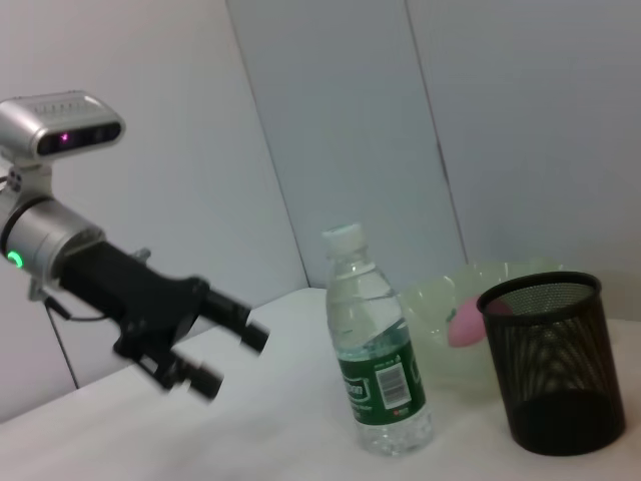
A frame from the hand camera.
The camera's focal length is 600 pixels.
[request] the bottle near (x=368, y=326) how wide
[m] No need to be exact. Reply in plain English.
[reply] From the image, the width of the bottle near (x=368, y=326) is estimated at 0.06 meters.
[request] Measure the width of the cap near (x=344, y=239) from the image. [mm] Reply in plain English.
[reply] The cap near (x=344, y=239) measures 28 millimeters across.
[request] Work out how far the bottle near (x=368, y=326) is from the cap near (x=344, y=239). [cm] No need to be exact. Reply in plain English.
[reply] The distance from the bottle near (x=368, y=326) to the cap near (x=344, y=239) is 7 centimeters.
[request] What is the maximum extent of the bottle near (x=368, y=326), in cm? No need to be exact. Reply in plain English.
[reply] Taking its longest dimension, the bottle near (x=368, y=326) measures about 18 centimeters.
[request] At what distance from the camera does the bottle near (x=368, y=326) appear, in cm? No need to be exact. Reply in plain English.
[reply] From the lens, the bottle near (x=368, y=326) is about 45 centimeters away.
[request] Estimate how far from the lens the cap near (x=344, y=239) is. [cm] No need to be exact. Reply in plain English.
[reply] The cap near (x=344, y=239) is at a depth of 45 centimeters.
